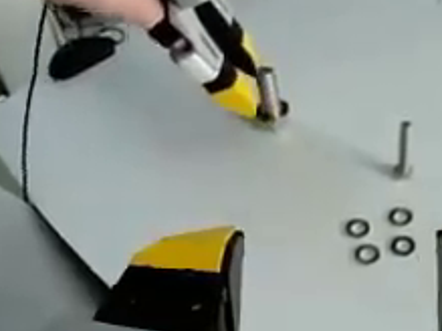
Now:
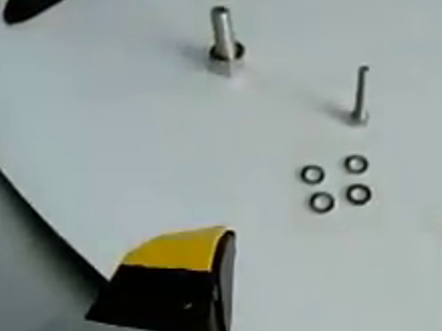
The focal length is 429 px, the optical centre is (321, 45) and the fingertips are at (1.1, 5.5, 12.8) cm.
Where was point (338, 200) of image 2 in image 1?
[382, 252]
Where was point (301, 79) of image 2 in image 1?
[345, 134]
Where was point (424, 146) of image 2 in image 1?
out of view
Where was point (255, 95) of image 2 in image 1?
[300, 151]
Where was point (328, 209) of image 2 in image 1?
[373, 261]
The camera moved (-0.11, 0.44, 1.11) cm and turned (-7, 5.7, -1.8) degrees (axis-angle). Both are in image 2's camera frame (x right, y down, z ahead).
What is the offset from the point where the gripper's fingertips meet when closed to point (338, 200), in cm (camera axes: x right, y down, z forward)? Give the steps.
Same point in image 1: (382, 252)
Lens distortion: too large to triangulate
Depth by eye ≈ 29.3 cm
Right of the camera ≈ 1.2 cm
Down from the camera ≈ 11.2 cm
From the fingertips = (right, down, depth) - fingertips = (1.2, 11.2, 29.3) - (1.1, 5.5, 12.8) = (0.1, 5.7, 16.5) cm
If I closed now, would that point be between the fingertips? no
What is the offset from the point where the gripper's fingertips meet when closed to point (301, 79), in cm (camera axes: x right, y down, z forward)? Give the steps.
Same point in image 1: (345, 134)
Lens distortion: small
Corrected for the turn = (345, 134) rotated by (7, -5.7, 1.8) degrees = (300, 80)
Disparity in x = 300 - 301 = -1 px, too small to triangulate
Depth by eye ≈ 39.2 cm
Right of the camera = (x - centre x) × depth / focal length = (301 - 321) × 39.2 / 429 = -1.8 cm
Down from the camera = (y - centre y) × depth / focal length = (79 - 45) × 39.2 / 429 = 3.1 cm
From the fingertips = (right, down, depth) - fingertips = (-1.8, 3.1, 39.2) - (1.1, 5.5, 12.8) = (-2.9, -2.4, 26.4) cm
If I closed now, would that point be between the fingertips? no
